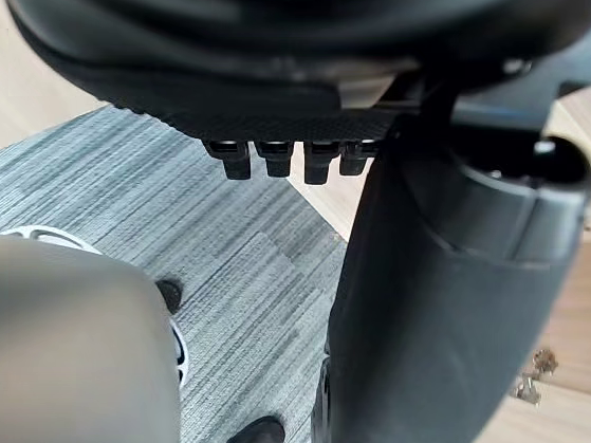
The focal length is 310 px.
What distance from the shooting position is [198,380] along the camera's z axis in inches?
21.67

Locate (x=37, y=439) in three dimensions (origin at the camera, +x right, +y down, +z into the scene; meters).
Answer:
(-0.074, 0.063, 0.087)

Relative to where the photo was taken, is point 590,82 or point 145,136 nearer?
point 590,82

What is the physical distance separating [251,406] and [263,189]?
1.350ft

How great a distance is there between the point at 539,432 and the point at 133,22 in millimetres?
685

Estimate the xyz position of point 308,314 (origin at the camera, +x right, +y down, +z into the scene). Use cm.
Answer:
(2.6, 18.7, 62.9)

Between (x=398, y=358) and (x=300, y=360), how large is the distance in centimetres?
61.0

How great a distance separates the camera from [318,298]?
64.0 cm

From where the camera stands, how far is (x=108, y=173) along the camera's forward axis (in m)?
0.57

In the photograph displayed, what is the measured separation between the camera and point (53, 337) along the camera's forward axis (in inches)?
4.24

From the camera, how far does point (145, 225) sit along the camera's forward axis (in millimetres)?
572

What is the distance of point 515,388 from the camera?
552 mm

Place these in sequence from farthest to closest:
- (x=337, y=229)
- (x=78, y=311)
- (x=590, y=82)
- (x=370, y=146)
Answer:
(x=337, y=229) → (x=78, y=311) → (x=370, y=146) → (x=590, y=82)

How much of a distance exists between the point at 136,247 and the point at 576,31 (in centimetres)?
61.4

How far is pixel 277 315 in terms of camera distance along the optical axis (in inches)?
24.06

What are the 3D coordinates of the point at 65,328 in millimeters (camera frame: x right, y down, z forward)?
(-83, 39, 113)

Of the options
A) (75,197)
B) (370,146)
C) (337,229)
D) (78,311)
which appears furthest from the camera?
(337,229)

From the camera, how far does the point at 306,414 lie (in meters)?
0.59

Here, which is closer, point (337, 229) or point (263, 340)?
point (263, 340)

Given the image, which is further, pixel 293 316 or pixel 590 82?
pixel 293 316

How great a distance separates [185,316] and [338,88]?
58.6 centimetres

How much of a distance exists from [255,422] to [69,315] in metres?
0.56

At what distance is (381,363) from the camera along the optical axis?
53 mm
